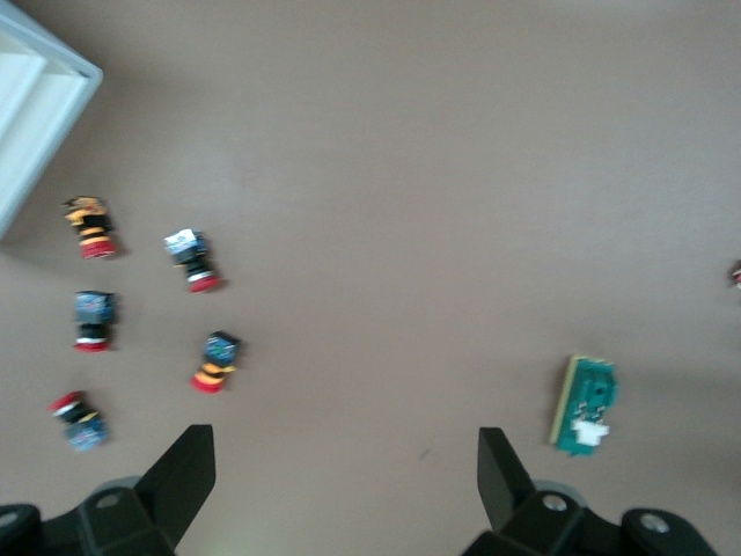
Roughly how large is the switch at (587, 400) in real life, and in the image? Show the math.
Actual size ≈ 12.4 cm
Edge pixels: (573, 454), (598, 359)
Size in pixels = √((598 − 573)² + (454 − 359)²) = 98 px
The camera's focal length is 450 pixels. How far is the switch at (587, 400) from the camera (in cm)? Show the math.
Distance = focal length × actual size ÷ size in pixels = 450 × 12.4 ÷ 98 = 56.9 cm
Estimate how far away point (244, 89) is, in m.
0.56
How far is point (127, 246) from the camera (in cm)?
59.3
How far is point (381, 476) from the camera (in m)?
0.61
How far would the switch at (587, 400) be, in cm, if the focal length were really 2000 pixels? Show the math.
Distance = focal length × actual size ÷ size in pixels = 2000 × 12.4 ÷ 98 = 253.1 cm
